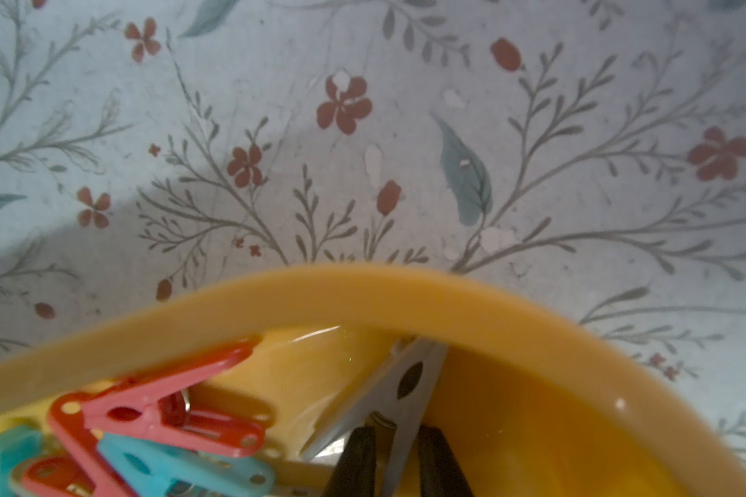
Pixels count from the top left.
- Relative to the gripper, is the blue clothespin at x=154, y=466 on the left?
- yes
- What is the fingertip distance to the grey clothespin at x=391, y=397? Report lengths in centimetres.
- roughly 1.6 centimetres
